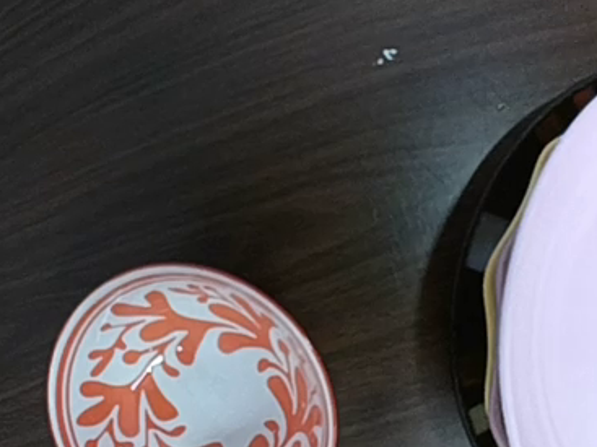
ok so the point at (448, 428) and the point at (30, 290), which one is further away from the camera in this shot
point at (30, 290)
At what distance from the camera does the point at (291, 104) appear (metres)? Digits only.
0.246
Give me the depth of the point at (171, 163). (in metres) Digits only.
0.254
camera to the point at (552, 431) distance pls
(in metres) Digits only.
0.151
